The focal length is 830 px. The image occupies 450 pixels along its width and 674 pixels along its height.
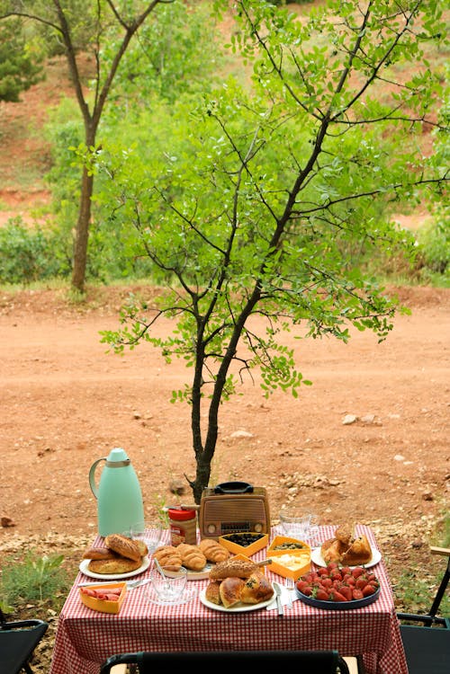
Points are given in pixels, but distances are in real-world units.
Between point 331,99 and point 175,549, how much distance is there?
2.16 metres

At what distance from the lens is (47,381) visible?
880cm

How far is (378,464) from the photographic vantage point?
21.7ft

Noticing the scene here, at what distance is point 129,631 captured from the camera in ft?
8.24

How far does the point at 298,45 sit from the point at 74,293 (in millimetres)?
8726

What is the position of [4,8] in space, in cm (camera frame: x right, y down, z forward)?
(-646, -962, 2423)

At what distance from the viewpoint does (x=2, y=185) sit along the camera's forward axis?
91.5 feet

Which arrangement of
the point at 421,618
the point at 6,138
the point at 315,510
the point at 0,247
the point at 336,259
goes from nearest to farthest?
1. the point at 421,618
2. the point at 336,259
3. the point at 315,510
4. the point at 0,247
5. the point at 6,138

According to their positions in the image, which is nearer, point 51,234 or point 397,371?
point 397,371

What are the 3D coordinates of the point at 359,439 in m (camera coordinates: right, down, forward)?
(1.17, 0.90, 7.22)

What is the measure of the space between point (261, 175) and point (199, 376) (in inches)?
42.2

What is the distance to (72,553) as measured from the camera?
5082 millimetres

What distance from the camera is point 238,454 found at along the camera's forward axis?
22.8 feet

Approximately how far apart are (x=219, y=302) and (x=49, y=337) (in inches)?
254

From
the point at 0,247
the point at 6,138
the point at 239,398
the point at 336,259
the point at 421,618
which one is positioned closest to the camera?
the point at 421,618

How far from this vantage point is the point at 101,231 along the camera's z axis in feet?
43.8

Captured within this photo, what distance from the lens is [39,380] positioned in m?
8.84

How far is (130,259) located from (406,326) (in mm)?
7612

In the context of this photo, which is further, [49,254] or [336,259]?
[49,254]

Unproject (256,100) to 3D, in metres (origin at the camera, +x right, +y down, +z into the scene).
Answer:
(0.16, -1.20, 4.19)

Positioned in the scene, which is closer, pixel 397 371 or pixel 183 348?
pixel 183 348

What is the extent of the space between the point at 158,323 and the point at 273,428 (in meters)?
4.39

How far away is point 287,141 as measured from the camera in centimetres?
423
